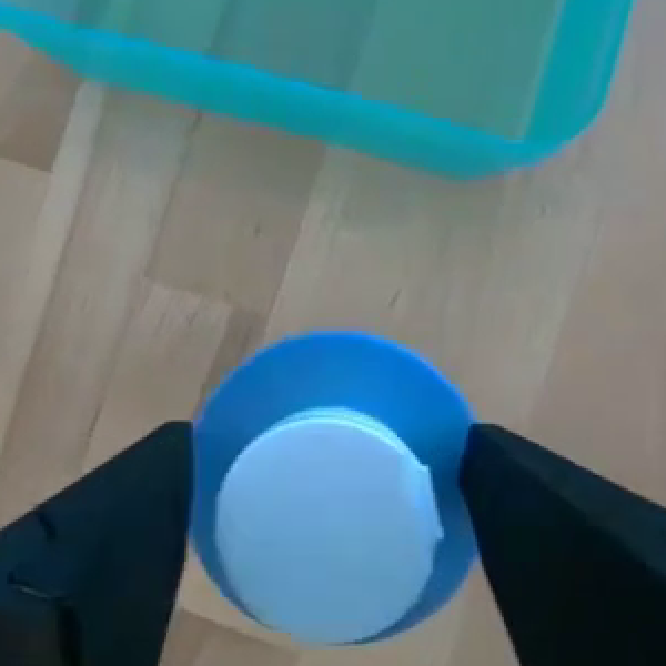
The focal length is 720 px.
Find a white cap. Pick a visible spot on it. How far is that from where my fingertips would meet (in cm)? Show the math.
Where the fingertips would meet: pixel (328, 455), depth ≈ 11.0 cm
White cap: pixel (327, 502), depth ≈ 9.1 cm
Ahead = object depth - fingertip depth = 9.1 - 11.0 = -1.9 cm
Right of the fingertips ≈ -0.2 cm
Down from the fingertips ≈ 0.3 cm
Straight-line distance = √(ahead² + right² + down²) = √((-1.9)² + (-0.2)² + 0.3²) = 1.9 cm
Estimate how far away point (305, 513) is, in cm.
9.2
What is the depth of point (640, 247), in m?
0.234
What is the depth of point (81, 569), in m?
0.063
